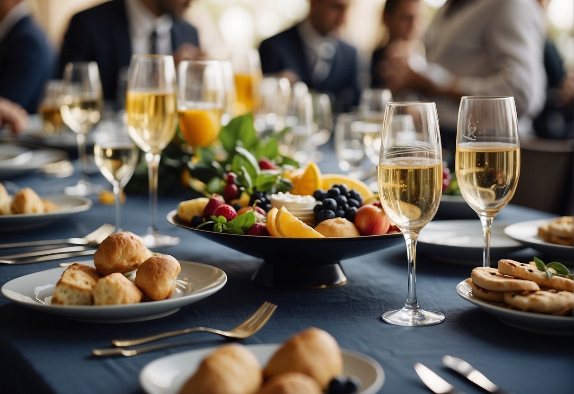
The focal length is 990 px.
[request] I'd like to know which is nearer the camera: the glass of orange juice at (200, 100) or the silver fork at (231, 334).
[reply] the silver fork
[request] Identify the one closer to the camera: the bread roll at (308, 356) or the spot at pixel (409, 178).
[reply] the bread roll at (308, 356)
[request] Can you tell me whether the white dinner plate at (463, 242) or the spot at pixel (382, 324) is closer to the camera?
[reply] the spot at pixel (382, 324)
[request] Between the white dinner plate at (463, 242) and the glass of orange juice at (200, 100), how far is it?
[reply] 19.9in
[request] Where along the depth axis is the spot at pixel (499, 175), counting from the camera?
[reply] 41.5in
[request] Based on this photo, what's the distance between the silver fork at (231, 334) and the bread roll at (308, 356)?
[reply] 6.4in
